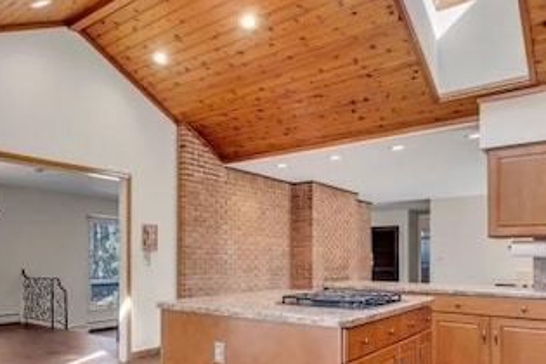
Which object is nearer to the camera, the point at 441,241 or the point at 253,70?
the point at 253,70

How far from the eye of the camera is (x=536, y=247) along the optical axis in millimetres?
4633

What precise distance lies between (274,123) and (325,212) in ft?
9.41

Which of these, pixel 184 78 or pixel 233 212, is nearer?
pixel 184 78

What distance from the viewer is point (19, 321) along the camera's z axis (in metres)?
7.98

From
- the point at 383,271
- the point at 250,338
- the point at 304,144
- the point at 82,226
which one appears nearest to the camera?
the point at 250,338

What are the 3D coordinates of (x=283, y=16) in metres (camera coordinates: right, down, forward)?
(0.04, -1.32, 4.37)

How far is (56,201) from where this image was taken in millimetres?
8956

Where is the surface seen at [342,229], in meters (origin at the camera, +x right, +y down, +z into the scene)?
(1.12, 0.86, 8.85)

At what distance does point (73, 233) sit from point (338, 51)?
673 cm

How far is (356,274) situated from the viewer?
955 centimetres

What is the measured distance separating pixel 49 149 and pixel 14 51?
0.90 m

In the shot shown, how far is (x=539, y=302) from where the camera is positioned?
4.17m

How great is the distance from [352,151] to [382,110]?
0.92 meters

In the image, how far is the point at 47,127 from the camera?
4.43 m

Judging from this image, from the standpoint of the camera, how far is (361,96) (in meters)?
5.07

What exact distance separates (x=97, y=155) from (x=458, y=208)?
23.5ft

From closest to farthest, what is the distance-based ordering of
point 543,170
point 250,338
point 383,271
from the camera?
point 250,338, point 543,170, point 383,271

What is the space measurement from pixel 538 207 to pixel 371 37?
1919mm

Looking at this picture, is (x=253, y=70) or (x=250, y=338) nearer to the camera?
(x=250, y=338)

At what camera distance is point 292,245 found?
7.88 meters

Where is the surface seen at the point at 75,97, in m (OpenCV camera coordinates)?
(-1.97, -0.84, 4.76)

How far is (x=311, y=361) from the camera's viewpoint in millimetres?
2349
